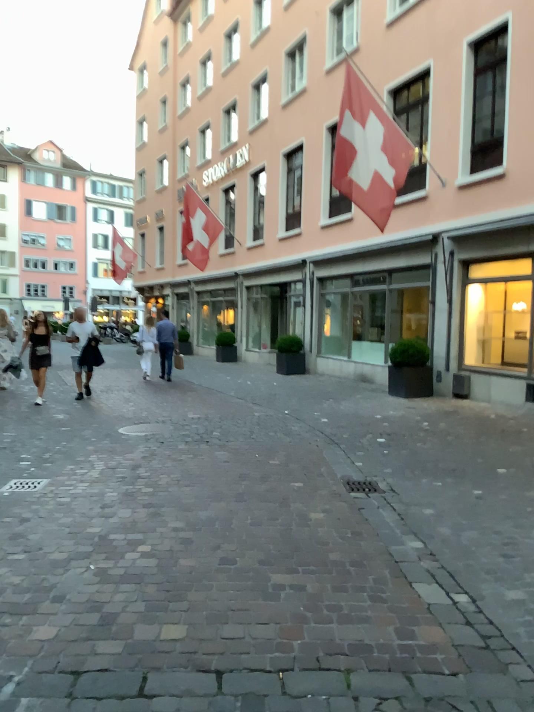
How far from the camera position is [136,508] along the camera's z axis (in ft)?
13.6

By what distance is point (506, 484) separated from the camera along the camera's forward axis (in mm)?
4820

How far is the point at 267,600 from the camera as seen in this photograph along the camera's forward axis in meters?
2.80

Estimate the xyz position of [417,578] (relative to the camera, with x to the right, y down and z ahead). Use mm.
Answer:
(802, 1220, 3125)

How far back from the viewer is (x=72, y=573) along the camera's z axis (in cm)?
308

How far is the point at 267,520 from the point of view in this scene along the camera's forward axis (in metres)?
3.96

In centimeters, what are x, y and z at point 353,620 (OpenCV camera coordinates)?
(39, 123, 266)

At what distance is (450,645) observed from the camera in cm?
249

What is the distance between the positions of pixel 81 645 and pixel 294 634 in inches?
35.0

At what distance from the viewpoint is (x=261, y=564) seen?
3.22m

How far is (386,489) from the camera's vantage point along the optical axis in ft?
15.5

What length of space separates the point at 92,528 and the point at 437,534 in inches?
86.6

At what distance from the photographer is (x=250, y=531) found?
12.3ft

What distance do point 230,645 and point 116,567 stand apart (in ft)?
3.23

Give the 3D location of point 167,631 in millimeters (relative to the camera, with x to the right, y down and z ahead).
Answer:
(-423, 1210, 2520)
